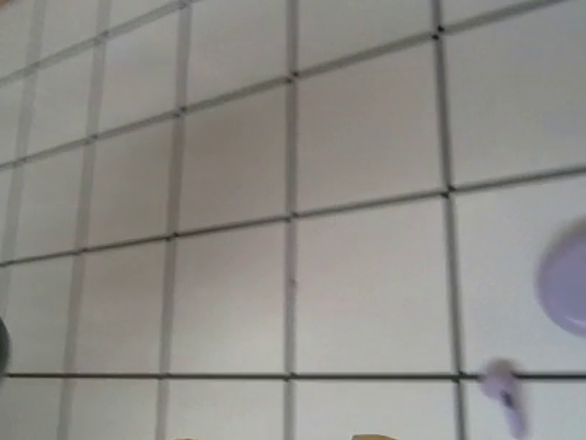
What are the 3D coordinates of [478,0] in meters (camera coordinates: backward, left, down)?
(-0.345, -0.107, -0.127)

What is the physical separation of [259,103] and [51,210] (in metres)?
0.221

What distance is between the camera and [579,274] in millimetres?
260

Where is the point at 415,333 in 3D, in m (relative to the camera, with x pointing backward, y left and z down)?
(-0.308, -0.066, 0.061)

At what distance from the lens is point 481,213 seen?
0.309 meters

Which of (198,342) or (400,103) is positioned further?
(198,342)

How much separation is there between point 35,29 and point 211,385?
1.413ft

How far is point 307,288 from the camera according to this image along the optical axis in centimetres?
34.8

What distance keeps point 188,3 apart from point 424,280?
1.002 feet

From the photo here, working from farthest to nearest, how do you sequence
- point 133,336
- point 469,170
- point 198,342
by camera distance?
1. point 133,336
2. point 198,342
3. point 469,170

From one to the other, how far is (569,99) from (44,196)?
0.420m

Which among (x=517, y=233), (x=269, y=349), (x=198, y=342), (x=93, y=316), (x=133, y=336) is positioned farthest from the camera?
(x=93, y=316)

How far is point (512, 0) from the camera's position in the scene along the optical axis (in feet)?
1.094

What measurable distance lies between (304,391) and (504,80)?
0.681ft

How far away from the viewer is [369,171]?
349 millimetres

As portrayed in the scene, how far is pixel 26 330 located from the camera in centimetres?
47.0

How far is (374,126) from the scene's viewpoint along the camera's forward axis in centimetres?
35.6

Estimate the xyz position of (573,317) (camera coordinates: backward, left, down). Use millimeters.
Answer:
(-259, -126, 44)

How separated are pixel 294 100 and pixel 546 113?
0.158 metres

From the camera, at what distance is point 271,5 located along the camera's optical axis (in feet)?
1.395

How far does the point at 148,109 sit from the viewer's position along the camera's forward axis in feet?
1.523

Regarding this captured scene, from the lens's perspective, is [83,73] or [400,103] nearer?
[400,103]

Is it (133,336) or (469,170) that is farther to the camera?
(133,336)
